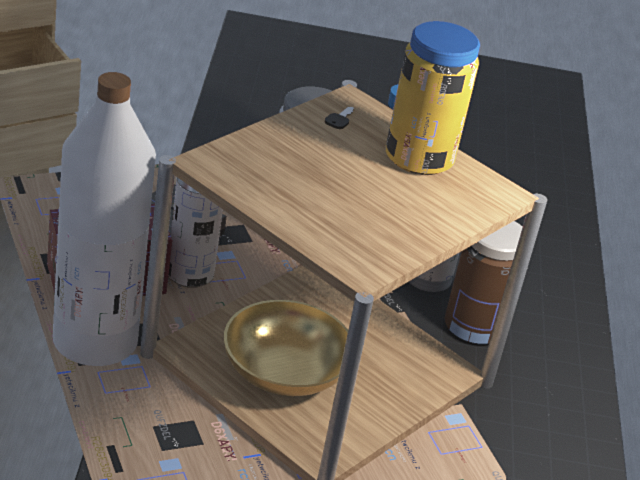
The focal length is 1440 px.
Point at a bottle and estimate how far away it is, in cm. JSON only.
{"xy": [103, 229], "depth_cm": 136.5}
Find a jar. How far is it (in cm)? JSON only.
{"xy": [481, 285], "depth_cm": 153.4}
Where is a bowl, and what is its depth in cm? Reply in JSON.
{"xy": [286, 346], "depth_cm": 151.1}
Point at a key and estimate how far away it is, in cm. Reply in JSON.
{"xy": [339, 118], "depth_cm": 145.1}
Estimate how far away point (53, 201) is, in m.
1.682
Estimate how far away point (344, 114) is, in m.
1.460
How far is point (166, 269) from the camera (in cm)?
155.4
